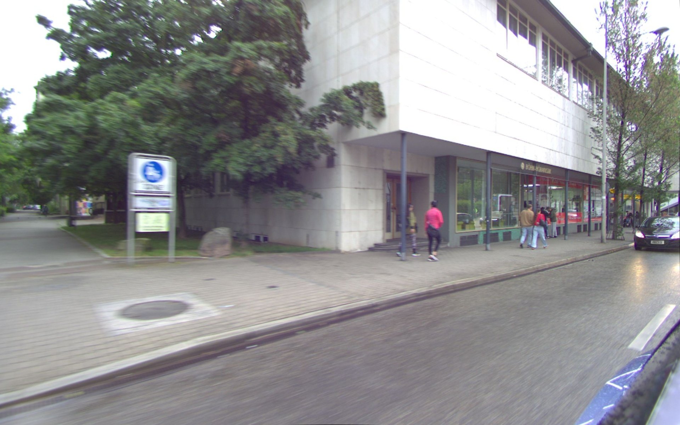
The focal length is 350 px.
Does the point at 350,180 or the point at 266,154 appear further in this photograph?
the point at 350,180

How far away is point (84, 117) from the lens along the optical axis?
11.0 metres

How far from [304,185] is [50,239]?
11.0 metres

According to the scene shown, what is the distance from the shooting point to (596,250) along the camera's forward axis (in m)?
13.4

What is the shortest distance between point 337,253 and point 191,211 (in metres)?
15.2

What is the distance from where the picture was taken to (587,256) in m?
12.5

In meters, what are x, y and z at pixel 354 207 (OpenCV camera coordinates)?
(0.62, -0.03, 11.75)

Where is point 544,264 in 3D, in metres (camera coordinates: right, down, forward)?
(5.85, 1.50, 9.86)

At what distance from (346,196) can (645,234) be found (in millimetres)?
13534

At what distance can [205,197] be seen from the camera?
20793 mm

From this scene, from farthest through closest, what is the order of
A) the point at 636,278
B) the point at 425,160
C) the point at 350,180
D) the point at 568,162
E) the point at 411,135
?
the point at 568,162
the point at 425,160
the point at 350,180
the point at 411,135
the point at 636,278

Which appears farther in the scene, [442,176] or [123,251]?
[442,176]

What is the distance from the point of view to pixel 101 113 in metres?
10.3

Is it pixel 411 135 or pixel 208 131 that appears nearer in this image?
pixel 208 131

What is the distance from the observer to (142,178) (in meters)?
7.77

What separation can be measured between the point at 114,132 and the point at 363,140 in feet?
25.9

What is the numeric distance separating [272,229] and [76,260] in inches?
287

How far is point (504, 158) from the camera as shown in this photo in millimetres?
15246

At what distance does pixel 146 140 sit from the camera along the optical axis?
10708mm

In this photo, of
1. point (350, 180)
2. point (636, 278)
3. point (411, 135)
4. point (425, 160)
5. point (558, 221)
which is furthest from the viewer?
point (558, 221)

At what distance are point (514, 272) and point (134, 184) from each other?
8992 millimetres

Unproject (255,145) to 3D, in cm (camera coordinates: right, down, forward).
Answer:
(-202, -154, 885)

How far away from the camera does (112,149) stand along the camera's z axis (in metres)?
10.8
